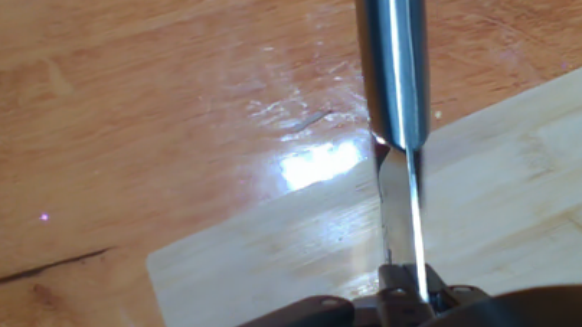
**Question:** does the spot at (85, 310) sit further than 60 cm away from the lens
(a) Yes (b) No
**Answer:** (b)

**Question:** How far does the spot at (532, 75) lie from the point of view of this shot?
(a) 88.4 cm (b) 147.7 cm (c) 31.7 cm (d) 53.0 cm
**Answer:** (c)

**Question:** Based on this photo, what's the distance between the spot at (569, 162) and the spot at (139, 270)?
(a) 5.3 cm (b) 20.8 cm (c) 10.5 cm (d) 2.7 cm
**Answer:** (b)

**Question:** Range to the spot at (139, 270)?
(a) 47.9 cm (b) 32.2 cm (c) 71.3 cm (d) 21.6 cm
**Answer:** (b)

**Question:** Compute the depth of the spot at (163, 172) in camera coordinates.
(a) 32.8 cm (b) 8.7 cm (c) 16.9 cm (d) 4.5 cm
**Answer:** (a)

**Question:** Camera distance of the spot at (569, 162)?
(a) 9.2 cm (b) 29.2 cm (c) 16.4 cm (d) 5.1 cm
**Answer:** (b)

